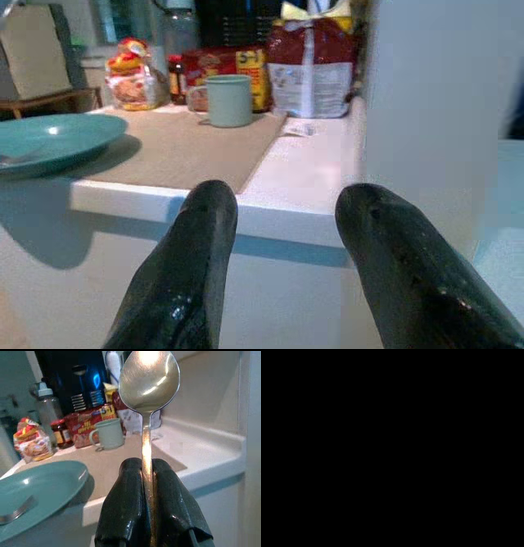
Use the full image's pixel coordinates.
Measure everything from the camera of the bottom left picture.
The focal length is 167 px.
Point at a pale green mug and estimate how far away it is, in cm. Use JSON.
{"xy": [108, 434], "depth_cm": 47.9}
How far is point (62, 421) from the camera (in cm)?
59.3
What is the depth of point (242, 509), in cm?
34.6
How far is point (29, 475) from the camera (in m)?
0.36
